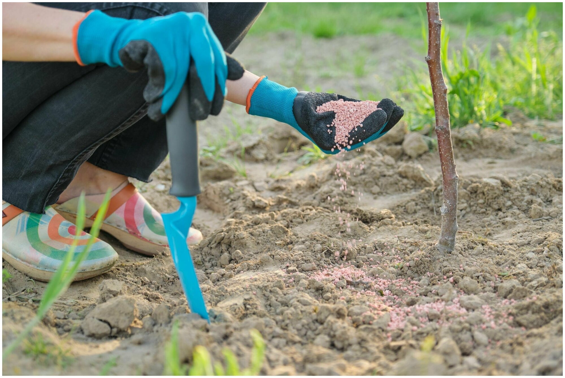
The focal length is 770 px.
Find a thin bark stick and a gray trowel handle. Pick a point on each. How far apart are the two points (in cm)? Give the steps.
Thin bark stick: at (441, 129), depth ≈ 108.2 cm
Gray trowel handle: at (182, 148), depth ≈ 93.4 cm
Gap in the image plane ≈ 34.8 cm
Depth gap = 108.2 - 93.4 = 14.8 cm
Distance = √(gap in the image plane² + depth gap²) = √(34.8² + 14.8²) = 37.8 cm
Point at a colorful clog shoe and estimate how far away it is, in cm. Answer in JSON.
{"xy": [128, 219], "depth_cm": 127.5}
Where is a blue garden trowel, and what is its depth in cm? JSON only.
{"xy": [184, 194], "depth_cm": 95.0}
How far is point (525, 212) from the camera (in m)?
1.294
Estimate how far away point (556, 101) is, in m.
1.722
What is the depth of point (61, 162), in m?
1.130
